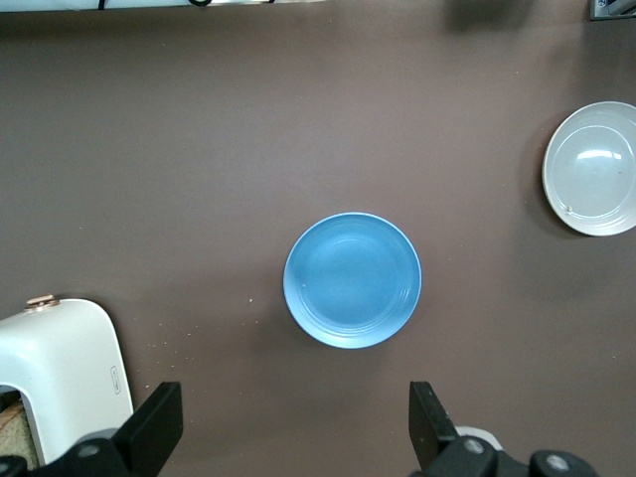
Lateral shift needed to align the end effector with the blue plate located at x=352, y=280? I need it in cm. 5.5 cm to the right, approximately.
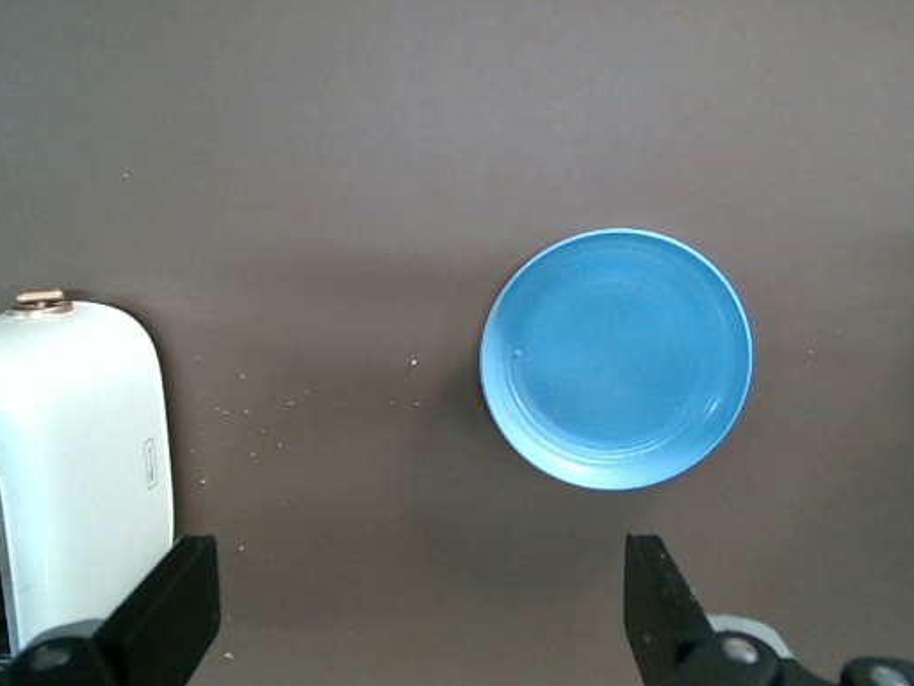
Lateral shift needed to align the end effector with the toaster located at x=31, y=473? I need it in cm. 23.6 cm to the left, approximately.
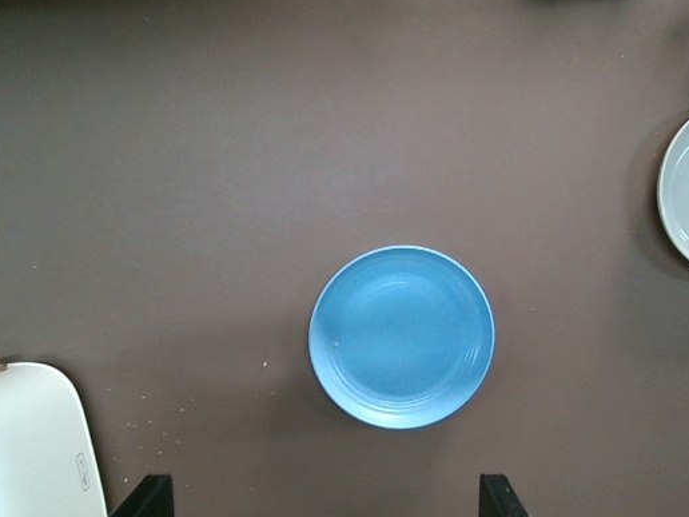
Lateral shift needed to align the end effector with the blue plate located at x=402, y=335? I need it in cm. 5.5 cm to the right, approximately.
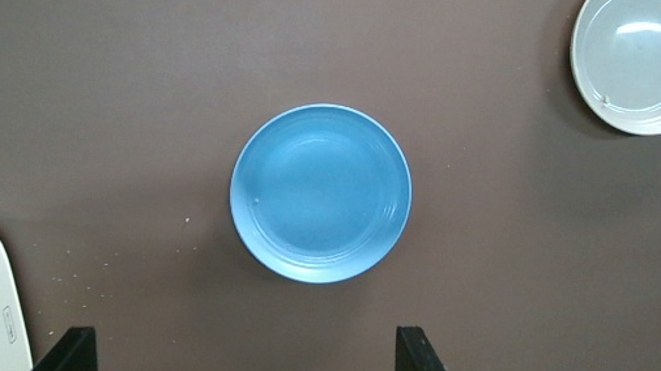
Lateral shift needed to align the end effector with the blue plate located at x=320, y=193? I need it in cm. 5.5 cm to the right, approximately.
